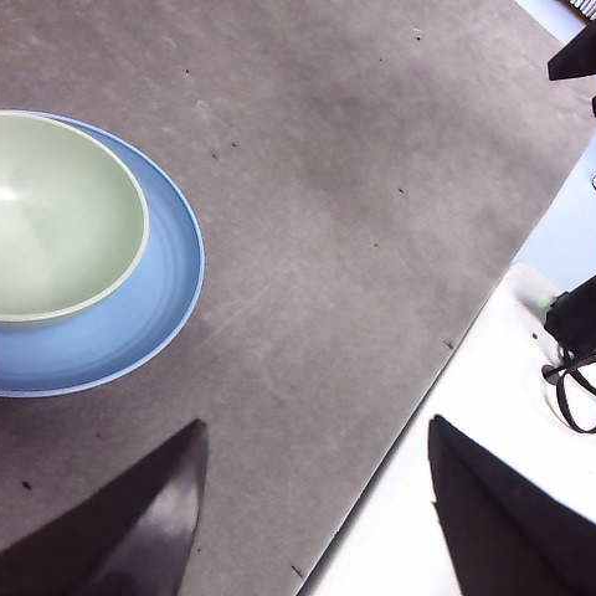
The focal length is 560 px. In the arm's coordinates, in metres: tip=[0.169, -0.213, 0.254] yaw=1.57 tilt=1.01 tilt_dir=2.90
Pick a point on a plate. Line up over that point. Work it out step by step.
Plate: at (148, 322)
Spot straight below the gripper: (165, 590)
Error right in the image ≈ -0.038 m
Error up in the image ≈ 0.129 m
Image right, in the arm's axes = (cos(yaw), sin(yaw)) = (cos(1.57), sin(1.57)) = (0.001, 1.000)
Image up, in the arm's axes = (-sin(yaw), cos(yaw)) = (-1.000, 0.001)
Move = error right × image right + error up × image up = -0.038 × (0.001, 1.000) + 0.129 × (-1.000, 0.001) = (-0.129, -0.038) m
New position = tip + move = (0.169, -0.213) + (-0.129, -0.038) = (0.040, -0.251) m
Length of the move = √((-0.129)² + (-0.038)²) = 0.134 m
Lined up before moving (within 0.02 m)? 0.134 ≥ 0.02, so no
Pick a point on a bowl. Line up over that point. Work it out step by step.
Bowl: at (19, 215)
Spot straight below the gripper: (165, 590)
Error right in the image ≈ -0.120 m
Error up in the image ≈ 0.183 m
Image right, in the arm's axes = (cos(yaw), sin(yaw)) = (cos(1.57), sin(1.57)) = (0.001, 1.000)
Image up, in the arm's axes = (-sin(yaw), cos(yaw)) = (-1.000, 0.001)
Move = error right × image right + error up × image up = -0.120 × (0.001, 1.000) + 0.183 × (-1.000, 0.001) = (-0.183, -0.120) m
New position = tip + move = (0.169, -0.213) + (-0.183, -0.120) = (-0.014, -0.333) m
Length of the move = √((-0.183)² + (-0.120)²) = 0.219 m
Lined up before moving (within 0.02 m)? 0.219 ≥ 0.02, so no
